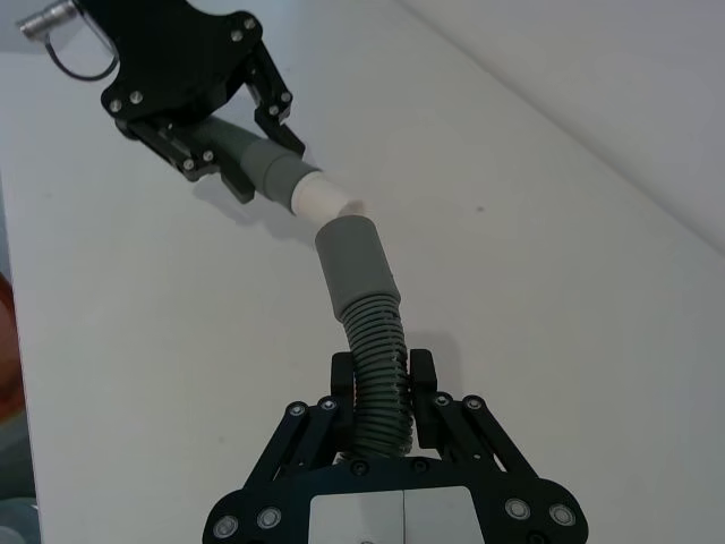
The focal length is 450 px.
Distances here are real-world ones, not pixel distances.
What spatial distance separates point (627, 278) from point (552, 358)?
104 millimetres

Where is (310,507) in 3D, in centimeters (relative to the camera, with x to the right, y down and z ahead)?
(-1.3, 5.5, 10.4)

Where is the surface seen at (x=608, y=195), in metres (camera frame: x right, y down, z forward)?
(0.221, -0.069, 0.399)

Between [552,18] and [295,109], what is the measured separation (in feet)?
0.867

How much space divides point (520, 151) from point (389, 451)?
0.355m

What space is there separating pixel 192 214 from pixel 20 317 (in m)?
0.137

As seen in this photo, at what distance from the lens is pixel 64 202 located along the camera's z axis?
1.190 ft

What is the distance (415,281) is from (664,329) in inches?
7.40

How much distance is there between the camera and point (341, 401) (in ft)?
0.500

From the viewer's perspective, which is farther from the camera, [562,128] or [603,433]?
[562,128]

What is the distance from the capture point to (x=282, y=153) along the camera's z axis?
0.720ft

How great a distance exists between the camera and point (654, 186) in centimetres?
41.4

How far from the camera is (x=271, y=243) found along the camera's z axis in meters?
0.345

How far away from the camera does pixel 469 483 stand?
0.109 m

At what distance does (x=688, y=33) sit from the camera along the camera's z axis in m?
0.343

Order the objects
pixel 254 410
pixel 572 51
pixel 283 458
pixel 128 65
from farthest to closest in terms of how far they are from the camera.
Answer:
pixel 572 51 → pixel 254 410 → pixel 128 65 → pixel 283 458

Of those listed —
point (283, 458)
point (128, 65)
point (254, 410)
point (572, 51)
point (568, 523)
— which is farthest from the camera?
point (572, 51)

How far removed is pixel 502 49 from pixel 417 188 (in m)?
0.230

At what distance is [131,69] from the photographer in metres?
0.218

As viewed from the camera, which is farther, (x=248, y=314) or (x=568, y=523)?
(x=248, y=314)

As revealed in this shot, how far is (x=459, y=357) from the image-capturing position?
30.3 cm

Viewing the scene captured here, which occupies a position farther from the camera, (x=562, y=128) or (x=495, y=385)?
(x=562, y=128)

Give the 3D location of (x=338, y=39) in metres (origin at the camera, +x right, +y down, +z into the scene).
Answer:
(-0.030, -0.266, 0.506)
